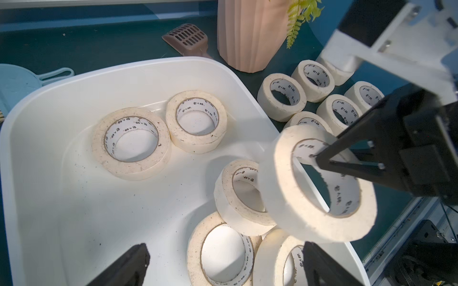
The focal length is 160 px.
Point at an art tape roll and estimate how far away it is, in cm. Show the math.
Position in the image: (191, 100)
Edges: (194, 152), (198, 90)
Size in pixels = √((198 − 194)² + (152 − 90)²) = 62 px
Real size ≈ 11.8 cm
Distance = focal length × real size / size in pixels = 160 × 11.8 / 62 = 30.5 cm
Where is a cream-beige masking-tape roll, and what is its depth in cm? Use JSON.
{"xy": [344, 224], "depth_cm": 15.1}
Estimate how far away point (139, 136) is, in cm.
29.3
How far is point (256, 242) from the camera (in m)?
0.240
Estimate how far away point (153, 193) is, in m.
0.264
